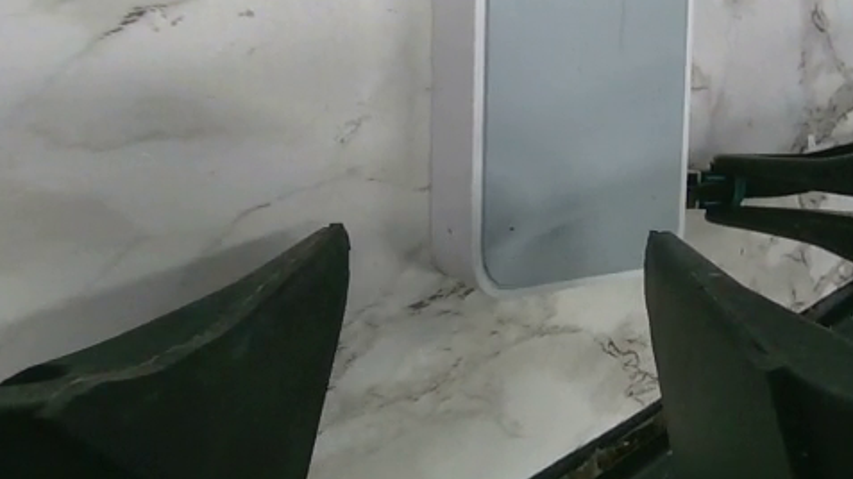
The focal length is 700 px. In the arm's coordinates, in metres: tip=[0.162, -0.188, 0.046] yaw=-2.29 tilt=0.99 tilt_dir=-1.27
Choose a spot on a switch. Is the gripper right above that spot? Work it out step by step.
Switch: at (576, 81)
Where the gripper would land: (442, 234)
Offset right in the image ≈ 0.034 m
Offset up in the image ≈ 0.037 m
Image right, in the arm's axes = (cos(yaw), sin(yaw)) = (cos(-2.29), sin(-2.29)) = (-0.659, -0.752)
Image up, in the arm's axes = (-sin(yaw), cos(yaw)) = (0.752, -0.659)
Move = offset right × image right + offset up × image up = 0.034 × (-0.659, -0.752) + 0.037 × (0.752, -0.659) = (0.005, -0.050) m
Target = tip + move = (0.162, -0.188) + (0.005, -0.050) = (0.167, -0.238) m
Length of the move = √(0.005² + (-0.050)²) = 0.050 m
Lined up (within 0.02 m)? 0.050 ≥ 0.02, so no
